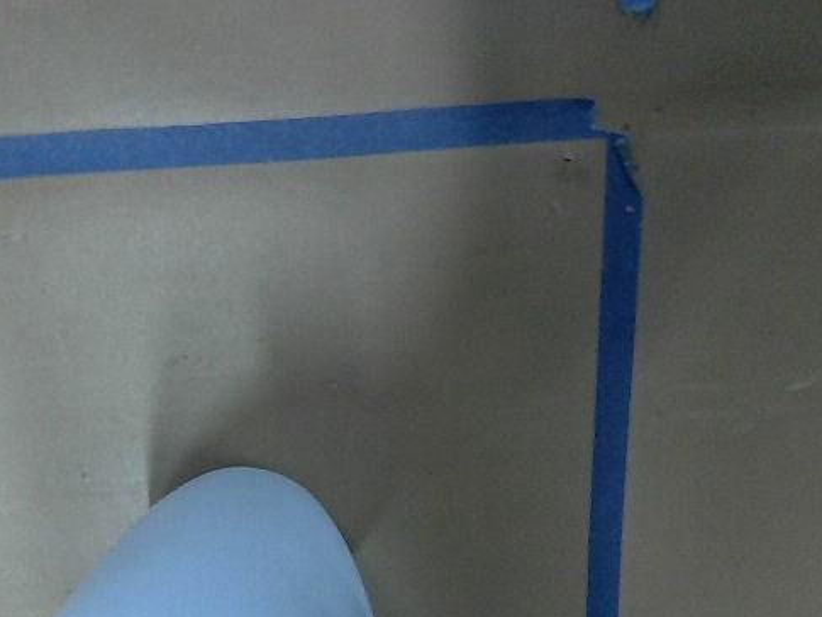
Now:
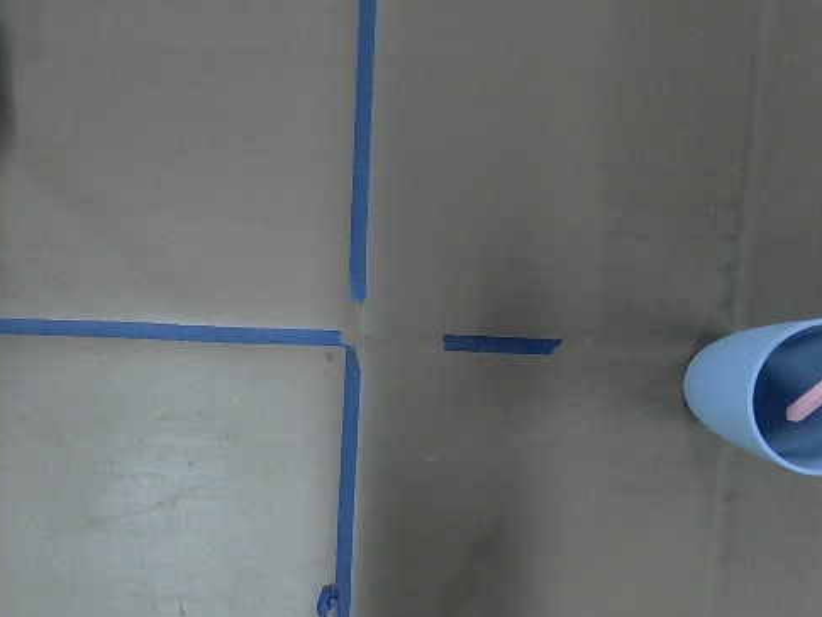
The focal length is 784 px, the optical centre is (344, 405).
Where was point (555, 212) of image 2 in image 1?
out of view
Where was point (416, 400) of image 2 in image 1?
[776, 255]
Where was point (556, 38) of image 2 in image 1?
out of view
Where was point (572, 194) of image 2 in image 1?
out of view
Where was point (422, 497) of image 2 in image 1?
[777, 470]
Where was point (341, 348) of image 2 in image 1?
[597, 142]
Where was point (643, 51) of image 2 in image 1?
out of view
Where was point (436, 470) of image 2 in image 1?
[812, 409]
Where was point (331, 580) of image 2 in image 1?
out of view
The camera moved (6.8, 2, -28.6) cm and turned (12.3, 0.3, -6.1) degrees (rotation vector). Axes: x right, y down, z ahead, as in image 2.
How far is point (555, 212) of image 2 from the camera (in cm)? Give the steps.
Same point in image 1: out of view, so can't triangulate
Depth by eye ≈ 48.0 cm
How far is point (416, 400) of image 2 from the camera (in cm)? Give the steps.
Same point in image 1: (776, 255)
Lens distortion: small
Without the rotation = (776, 255) rotated by (-12.3, -0.3, 6.1) degrees = (770, 471)
Parallax in x = 770 - 416 = 354 px
Pixels from centre = 770 - 344 = 426 px
Depth = (focal length * move right - pixels from centre * move ahead) / parallax = (784 * 6.8 - 426 * (-28.6)) / 354 = (5331.2 - (-12183.6)) / 354 = 17514.8 / 354 = 49.5 cm
